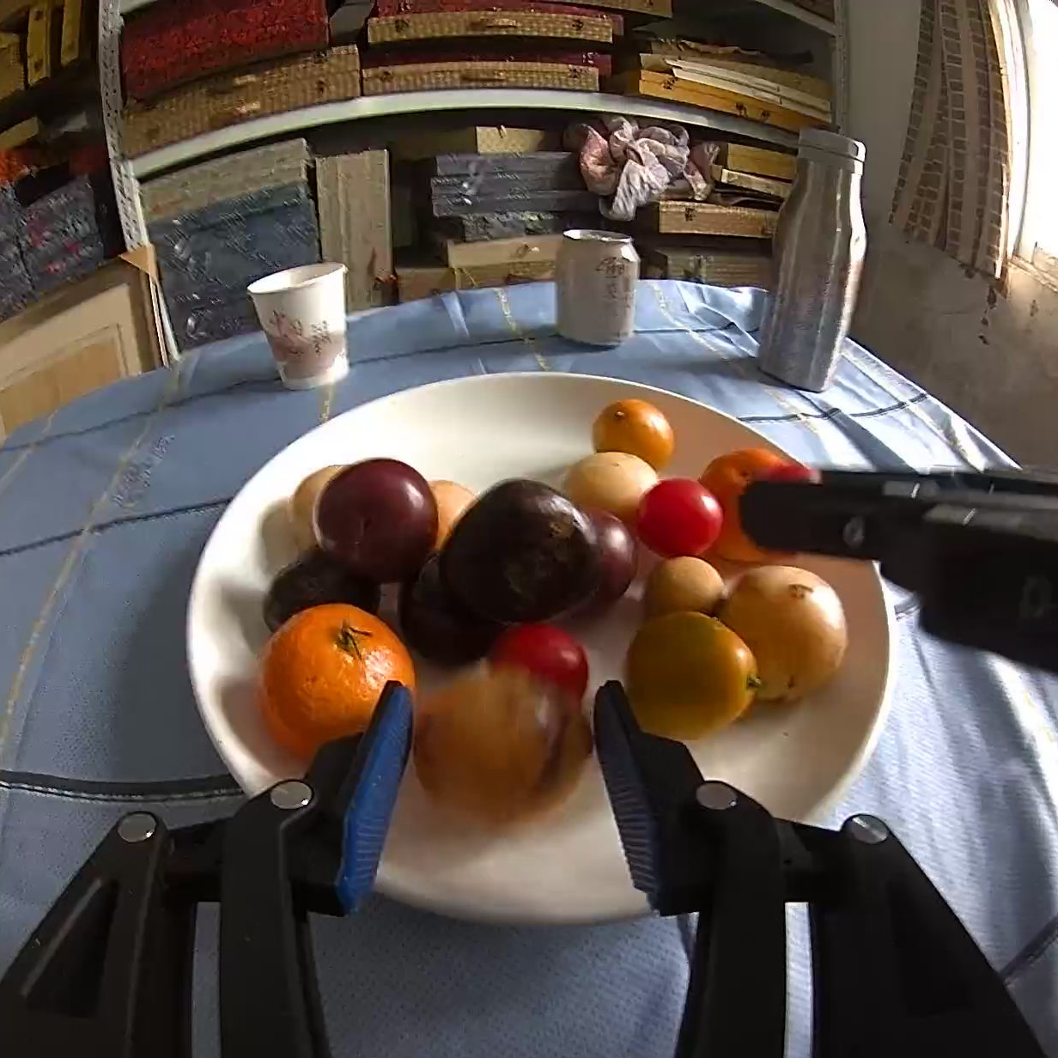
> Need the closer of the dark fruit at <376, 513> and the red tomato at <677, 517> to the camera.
the dark fruit
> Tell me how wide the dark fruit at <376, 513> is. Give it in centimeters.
3.8 cm
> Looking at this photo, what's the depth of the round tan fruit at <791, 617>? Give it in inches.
5.6 in
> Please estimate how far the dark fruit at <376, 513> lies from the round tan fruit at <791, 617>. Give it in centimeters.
12.9 cm
